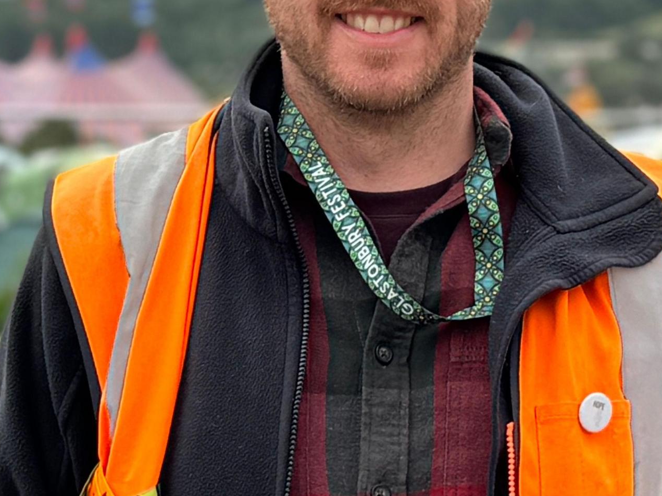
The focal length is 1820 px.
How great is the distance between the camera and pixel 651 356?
2.02 metres

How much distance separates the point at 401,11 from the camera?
6.58 feet

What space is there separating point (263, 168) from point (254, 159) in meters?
0.01

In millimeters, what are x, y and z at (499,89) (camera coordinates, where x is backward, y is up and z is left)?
(-2218, 193, -206)

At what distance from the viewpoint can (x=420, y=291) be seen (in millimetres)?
2039

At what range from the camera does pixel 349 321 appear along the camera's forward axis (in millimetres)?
2052

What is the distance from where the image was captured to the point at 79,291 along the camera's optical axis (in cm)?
204

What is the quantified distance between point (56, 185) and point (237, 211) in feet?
0.71

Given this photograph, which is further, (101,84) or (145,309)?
(101,84)

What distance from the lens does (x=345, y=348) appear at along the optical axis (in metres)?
2.05

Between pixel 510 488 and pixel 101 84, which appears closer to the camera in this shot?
pixel 510 488

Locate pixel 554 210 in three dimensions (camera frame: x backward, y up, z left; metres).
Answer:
(-2.04, 0.04, -0.25)

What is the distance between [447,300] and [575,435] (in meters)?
0.21

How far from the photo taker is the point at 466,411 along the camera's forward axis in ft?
6.62

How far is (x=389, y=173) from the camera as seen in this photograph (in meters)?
2.11

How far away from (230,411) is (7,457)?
0.30 metres

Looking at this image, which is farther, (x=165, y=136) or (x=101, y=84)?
(x=101, y=84)

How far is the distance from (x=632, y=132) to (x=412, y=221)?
73.7 feet

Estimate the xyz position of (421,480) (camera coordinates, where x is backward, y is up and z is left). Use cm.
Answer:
(-202, -26, -10)

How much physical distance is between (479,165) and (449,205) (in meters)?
0.07

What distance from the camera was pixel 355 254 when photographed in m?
2.02
